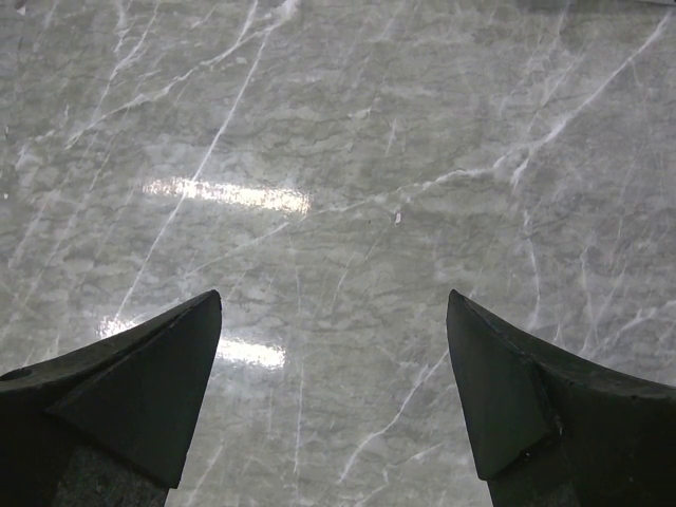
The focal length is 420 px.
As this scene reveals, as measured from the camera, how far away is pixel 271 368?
31.6 cm

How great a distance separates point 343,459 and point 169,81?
325mm

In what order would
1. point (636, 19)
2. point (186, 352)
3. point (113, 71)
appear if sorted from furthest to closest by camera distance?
1. point (113, 71)
2. point (636, 19)
3. point (186, 352)

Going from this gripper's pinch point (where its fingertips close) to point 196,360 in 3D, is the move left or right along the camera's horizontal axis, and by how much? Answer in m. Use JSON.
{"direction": "left", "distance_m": 0.041}

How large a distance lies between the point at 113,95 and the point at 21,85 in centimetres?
8.5

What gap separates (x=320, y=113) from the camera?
31.7 cm

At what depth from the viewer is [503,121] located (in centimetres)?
30.0

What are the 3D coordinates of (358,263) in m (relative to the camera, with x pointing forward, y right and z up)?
(0.310, 0.009, -0.009)

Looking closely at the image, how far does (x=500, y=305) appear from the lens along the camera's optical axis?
11.68 inches

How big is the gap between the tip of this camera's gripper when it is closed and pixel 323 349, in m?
0.172

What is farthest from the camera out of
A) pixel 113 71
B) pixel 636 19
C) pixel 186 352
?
pixel 113 71

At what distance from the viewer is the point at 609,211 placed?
289mm

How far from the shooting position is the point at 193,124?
32.9cm

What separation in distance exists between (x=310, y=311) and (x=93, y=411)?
23.8 cm

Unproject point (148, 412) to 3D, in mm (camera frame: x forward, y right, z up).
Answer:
(97, -47, -38)

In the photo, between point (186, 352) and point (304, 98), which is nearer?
point (186, 352)

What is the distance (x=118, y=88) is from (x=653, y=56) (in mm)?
405

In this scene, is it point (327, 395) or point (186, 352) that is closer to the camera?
point (186, 352)

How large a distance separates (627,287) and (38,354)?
45.8 cm

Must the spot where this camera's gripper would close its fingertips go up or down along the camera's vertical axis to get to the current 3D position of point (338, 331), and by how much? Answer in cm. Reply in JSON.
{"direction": "down", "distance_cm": 4.1}

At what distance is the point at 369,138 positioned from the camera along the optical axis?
31.1cm

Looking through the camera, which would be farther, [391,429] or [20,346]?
[20,346]

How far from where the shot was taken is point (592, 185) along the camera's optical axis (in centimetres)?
29.1

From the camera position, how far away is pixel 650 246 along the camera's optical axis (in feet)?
0.936

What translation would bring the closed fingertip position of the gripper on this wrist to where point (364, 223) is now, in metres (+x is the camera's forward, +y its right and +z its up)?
(0.161, 0.019, 0.039)

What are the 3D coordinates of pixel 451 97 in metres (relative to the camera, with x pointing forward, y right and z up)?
(0.305, 0.077, 0.113)

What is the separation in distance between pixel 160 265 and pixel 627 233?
1.143 ft
